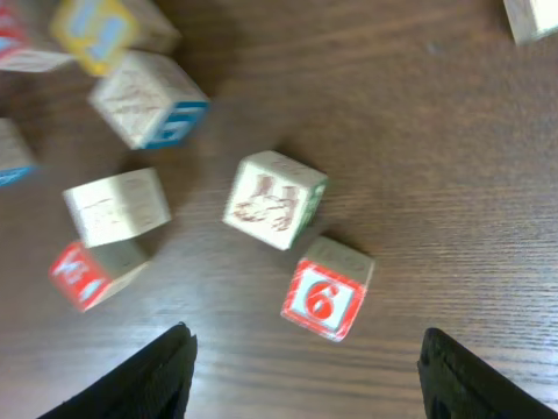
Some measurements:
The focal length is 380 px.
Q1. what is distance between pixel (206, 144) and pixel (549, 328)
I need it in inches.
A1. Approximately 7.1in

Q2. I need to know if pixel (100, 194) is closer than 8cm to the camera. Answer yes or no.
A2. No

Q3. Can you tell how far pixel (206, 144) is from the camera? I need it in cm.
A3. Approximately 19.2cm

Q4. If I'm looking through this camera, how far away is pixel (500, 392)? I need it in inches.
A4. Approximately 2.4in

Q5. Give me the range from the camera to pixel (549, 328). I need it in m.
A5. Approximately 0.157m

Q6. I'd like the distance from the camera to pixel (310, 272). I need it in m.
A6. Approximately 0.156m

